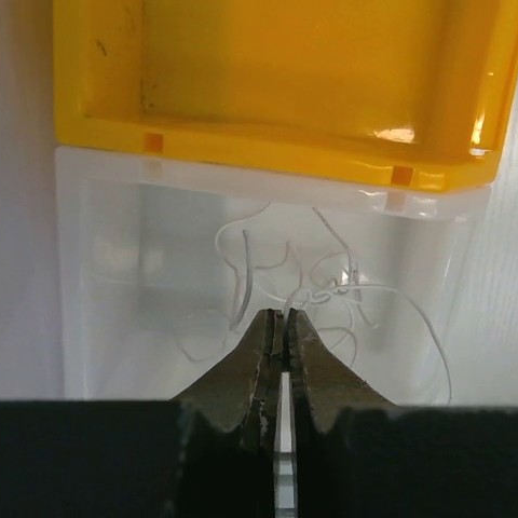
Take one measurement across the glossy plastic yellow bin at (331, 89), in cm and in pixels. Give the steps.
Actual span ≈ 17.7 cm
Edges: (55, 95), (512, 95)
Span in pixels = 512 − 55 = 457 px
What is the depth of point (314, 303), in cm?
27.0
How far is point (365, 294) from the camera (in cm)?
26.9
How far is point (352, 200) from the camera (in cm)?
17.4
